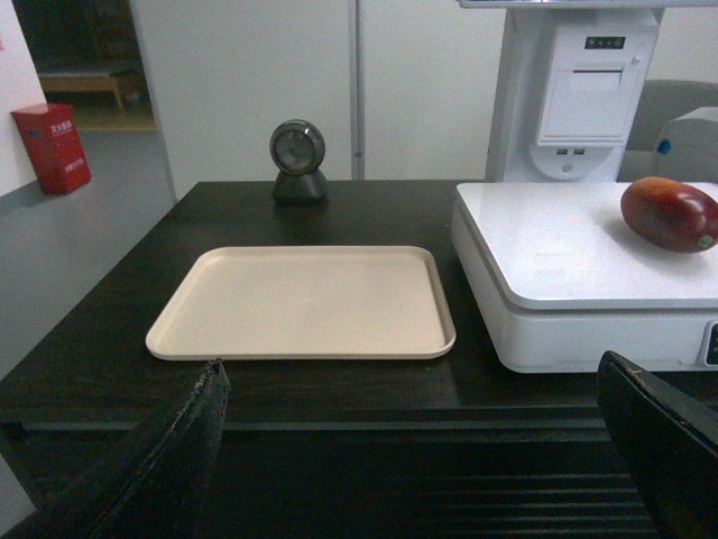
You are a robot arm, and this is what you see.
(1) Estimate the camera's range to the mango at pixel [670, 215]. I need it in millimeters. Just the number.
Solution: 399
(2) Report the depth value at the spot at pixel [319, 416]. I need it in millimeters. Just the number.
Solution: 378
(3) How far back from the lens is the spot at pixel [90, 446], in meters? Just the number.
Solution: 0.397
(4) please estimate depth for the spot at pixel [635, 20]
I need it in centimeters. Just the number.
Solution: 54.2
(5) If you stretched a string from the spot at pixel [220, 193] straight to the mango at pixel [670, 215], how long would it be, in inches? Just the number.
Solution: 27.5
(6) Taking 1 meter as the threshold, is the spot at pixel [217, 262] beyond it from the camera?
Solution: nope
